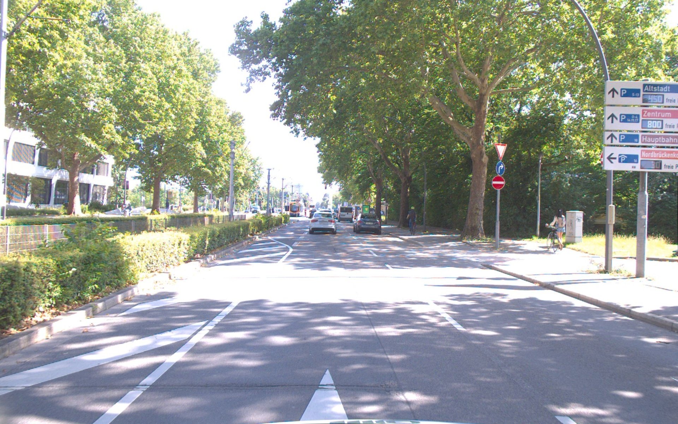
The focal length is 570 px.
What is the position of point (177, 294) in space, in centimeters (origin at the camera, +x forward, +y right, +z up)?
(1054, -310, -151)

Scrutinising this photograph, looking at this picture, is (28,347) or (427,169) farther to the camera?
(427,169)

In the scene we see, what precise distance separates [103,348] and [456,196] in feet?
141

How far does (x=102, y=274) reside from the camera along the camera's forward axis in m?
9.34

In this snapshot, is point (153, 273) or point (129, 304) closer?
point (129, 304)

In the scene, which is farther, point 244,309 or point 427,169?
point 427,169

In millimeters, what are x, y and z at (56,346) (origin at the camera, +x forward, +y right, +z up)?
(6592, -3331, -1513)

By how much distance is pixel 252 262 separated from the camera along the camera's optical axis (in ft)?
56.7

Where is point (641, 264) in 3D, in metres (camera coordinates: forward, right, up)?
(18.18, 9.46, -1.68)

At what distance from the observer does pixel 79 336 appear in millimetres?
7075

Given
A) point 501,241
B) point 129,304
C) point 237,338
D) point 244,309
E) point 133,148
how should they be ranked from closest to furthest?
point 237,338
point 244,309
point 129,304
point 501,241
point 133,148

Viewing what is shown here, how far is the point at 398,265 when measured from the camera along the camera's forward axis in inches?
667

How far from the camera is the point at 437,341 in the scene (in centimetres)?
692

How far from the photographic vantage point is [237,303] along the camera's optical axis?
9.41 metres

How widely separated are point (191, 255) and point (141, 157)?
6016 cm

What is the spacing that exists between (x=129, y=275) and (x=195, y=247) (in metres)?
6.08

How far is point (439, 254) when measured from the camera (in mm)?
21629

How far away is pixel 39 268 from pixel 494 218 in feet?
103

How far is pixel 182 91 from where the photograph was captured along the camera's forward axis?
53457mm

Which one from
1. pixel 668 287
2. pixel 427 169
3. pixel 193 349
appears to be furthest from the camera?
pixel 427 169

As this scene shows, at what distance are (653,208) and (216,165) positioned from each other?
5810 cm

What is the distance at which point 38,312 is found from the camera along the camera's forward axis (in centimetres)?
741

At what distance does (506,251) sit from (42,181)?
52.0 meters
